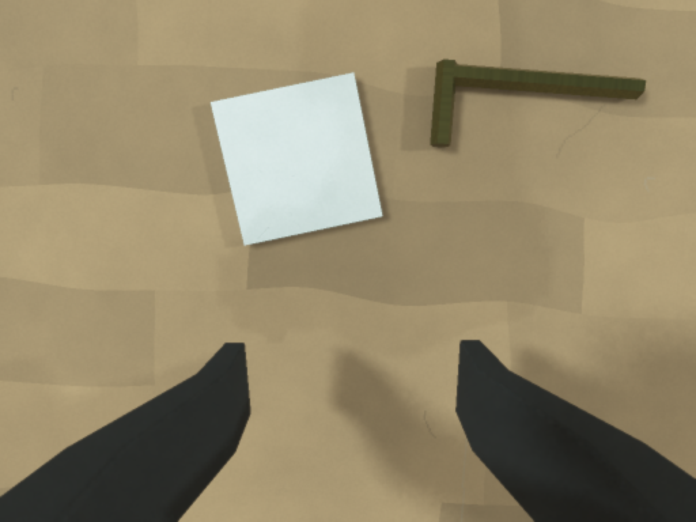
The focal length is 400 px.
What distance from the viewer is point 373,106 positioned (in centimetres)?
13.7

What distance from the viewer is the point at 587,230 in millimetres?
144

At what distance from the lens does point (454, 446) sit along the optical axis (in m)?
0.15

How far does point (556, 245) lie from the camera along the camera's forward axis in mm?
144

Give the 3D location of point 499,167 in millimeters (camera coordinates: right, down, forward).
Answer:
(54, -33, 141)

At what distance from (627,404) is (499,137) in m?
0.11

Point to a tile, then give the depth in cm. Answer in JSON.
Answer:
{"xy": [297, 158], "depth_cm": 13.5}

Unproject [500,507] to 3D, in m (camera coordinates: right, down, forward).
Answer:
(0.059, 0.095, 0.153)

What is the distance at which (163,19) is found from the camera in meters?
0.13

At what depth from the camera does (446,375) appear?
0.15 meters

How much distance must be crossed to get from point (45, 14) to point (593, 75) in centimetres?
18.4

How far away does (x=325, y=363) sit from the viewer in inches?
5.73

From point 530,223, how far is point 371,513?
124 mm

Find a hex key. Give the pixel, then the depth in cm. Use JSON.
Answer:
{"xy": [517, 82], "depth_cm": 13.2}

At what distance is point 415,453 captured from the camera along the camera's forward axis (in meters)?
0.15

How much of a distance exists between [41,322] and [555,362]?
18.7 centimetres
